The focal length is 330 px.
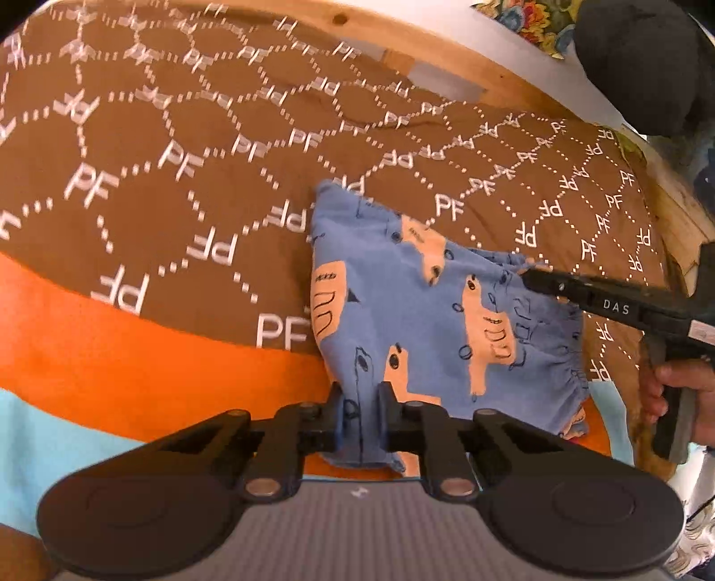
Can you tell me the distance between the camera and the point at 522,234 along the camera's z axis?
32.3cm

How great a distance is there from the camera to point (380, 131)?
13.94 inches

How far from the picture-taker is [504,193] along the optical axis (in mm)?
337

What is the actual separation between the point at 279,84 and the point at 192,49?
0.11 metres

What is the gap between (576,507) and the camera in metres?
0.04

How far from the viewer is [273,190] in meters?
0.25

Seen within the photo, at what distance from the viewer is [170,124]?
194mm

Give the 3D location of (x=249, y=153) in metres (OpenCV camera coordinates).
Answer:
(-0.095, -0.133, 0.247)

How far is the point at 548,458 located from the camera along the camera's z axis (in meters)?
0.06

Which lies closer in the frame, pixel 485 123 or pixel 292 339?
pixel 292 339

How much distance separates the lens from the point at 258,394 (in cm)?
16.4

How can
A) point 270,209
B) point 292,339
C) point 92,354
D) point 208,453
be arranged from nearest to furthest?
point 208,453, point 92,354, point 292,339, point 270,209

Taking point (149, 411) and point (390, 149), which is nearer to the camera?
point (149, 411)

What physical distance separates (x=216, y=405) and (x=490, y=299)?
0.20 metres

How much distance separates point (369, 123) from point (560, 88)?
49.5 centimetres

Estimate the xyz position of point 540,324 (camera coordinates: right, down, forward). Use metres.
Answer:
(0.140, 0.010, 0.233)

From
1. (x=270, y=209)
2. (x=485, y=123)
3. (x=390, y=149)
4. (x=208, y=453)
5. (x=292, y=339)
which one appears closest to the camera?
(x=208, y=453)

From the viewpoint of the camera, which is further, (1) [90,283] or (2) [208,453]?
(1) [90,283]

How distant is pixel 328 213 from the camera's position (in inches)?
9.15

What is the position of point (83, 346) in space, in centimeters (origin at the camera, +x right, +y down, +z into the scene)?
(-14.1, 1.8, 12.4)

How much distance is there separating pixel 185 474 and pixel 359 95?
0.43m

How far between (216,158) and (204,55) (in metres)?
0.17

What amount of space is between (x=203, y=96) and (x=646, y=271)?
575mm
